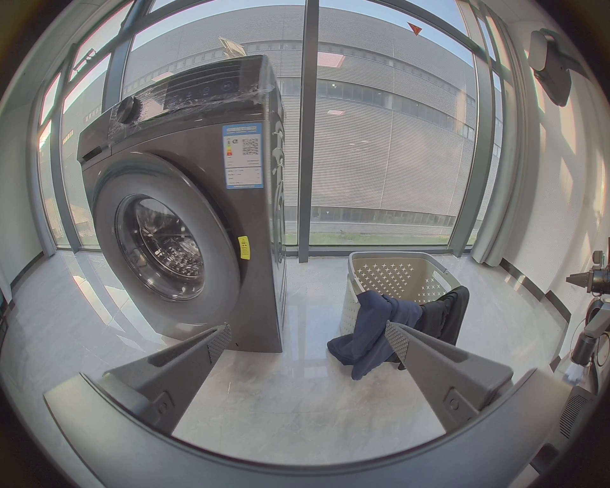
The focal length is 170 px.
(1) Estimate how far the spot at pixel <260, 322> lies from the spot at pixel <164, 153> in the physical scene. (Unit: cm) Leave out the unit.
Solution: 47.9
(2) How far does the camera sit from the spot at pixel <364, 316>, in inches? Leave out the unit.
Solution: 14.6
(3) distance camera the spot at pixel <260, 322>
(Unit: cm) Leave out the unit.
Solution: 45.0
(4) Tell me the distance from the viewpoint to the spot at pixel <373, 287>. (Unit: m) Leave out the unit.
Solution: 0.654
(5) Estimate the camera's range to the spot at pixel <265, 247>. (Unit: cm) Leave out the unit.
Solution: 33.2
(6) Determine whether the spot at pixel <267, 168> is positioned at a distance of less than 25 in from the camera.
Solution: yes
